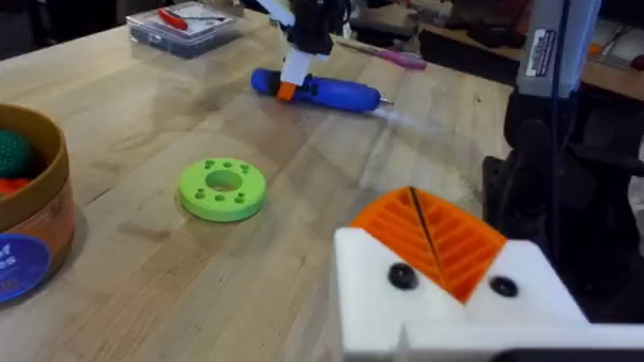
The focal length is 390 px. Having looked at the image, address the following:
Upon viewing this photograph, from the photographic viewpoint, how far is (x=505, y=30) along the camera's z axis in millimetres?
1842

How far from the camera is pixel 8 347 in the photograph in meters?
0.254

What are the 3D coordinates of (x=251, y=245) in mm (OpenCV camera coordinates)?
(-66, 61, 367)

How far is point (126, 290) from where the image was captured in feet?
0.996

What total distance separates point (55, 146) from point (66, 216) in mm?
55

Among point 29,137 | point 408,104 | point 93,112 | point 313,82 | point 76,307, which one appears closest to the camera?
point 76,307

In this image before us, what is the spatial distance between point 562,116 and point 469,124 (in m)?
0.278

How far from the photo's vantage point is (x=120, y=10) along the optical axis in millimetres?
2266

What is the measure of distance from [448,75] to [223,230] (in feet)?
2.255

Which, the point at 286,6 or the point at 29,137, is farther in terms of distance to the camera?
the point at 286,6

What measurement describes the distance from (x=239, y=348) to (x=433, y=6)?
1.979 metres

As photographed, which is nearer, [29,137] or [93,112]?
[29,137]

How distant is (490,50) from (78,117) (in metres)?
1.808

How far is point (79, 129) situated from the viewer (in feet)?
1.514

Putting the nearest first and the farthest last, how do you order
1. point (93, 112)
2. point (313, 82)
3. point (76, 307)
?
point (76, 307) → point (93, 112) → point (313, 82)

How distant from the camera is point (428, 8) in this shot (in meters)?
1.900

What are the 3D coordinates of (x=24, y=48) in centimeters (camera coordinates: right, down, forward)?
(-184.1, -82.0, 238.4)

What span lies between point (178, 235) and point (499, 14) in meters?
2.076

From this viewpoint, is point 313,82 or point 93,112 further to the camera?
point 313,82

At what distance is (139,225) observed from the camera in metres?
0.360

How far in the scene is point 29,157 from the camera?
0.302m

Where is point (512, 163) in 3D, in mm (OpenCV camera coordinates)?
(214, -19, 440)

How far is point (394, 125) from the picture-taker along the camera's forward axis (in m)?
0.625
